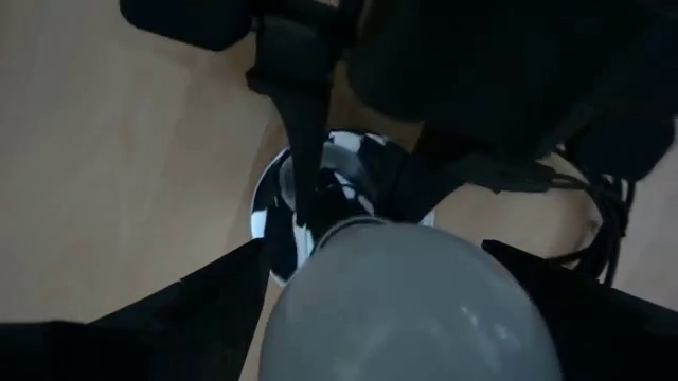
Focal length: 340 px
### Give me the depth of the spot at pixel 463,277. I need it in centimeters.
6.6 cm

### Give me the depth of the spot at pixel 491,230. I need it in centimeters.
21.4 cm

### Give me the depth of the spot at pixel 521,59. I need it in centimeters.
6.3 cm

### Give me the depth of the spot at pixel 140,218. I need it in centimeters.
18.9 cm

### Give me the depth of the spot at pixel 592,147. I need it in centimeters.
12.1 cm

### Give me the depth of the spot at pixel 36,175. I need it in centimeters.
17.8 cm

